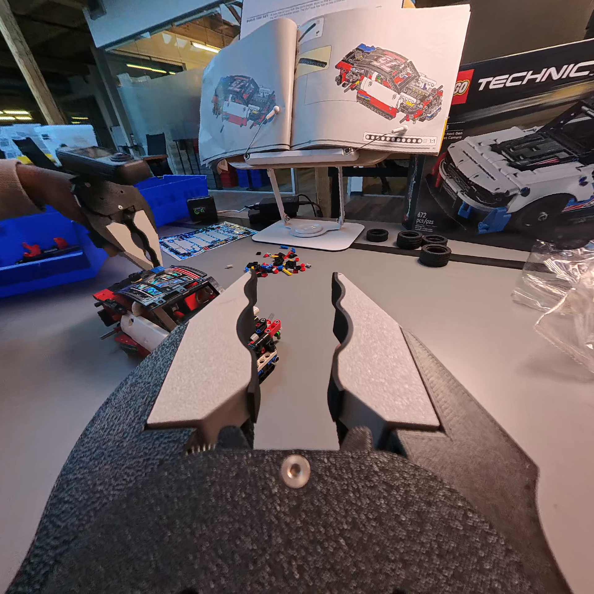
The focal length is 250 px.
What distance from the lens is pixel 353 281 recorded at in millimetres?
379

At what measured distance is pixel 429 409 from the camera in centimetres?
6.5

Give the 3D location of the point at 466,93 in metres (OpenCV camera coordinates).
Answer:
(0.256, -0.307, 0.375)

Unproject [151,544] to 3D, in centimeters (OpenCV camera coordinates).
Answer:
(-2.4, 4.0, 4.1)

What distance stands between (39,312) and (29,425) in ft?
0.750

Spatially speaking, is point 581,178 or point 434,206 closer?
point 581,178

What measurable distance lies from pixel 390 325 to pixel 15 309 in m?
0.551

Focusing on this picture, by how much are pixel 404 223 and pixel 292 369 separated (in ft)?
1.503

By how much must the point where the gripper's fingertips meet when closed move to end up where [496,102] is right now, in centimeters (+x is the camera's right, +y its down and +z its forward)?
(28.8, -26.7, 20.8)

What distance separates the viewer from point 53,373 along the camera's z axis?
26.7 cm

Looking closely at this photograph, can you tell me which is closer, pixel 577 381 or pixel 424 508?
pixel 424 508

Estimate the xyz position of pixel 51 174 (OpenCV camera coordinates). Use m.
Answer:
(-0.338, -0.169, 0.343)

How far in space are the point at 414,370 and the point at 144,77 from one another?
674.1cm

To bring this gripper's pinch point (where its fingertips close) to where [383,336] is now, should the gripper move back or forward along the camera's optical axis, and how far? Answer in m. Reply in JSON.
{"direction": "back", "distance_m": 0.064}

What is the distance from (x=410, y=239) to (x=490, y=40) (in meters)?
0.323

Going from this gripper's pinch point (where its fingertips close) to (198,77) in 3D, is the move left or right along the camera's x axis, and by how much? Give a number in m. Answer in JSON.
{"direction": "left", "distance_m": 1.644}

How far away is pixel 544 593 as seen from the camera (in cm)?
3.9

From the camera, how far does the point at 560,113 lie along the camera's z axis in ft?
1.077

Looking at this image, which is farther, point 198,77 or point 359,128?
point 198,77

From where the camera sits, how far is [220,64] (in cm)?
47.5

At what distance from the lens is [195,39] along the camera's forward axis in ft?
14.028

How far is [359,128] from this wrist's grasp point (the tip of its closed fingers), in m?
0.366

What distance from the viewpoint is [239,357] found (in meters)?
0.080

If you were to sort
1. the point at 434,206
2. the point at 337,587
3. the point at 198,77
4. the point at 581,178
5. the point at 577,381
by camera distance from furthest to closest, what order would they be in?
the point at 198,77 → the point at 434,206 → the point at 581,178 → the point at 577,381 → the point at 337,587

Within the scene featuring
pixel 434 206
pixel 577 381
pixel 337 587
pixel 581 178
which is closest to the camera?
pixel 337 587

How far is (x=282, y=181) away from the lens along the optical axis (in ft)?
16.331

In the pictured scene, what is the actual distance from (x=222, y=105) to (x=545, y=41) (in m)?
0.523
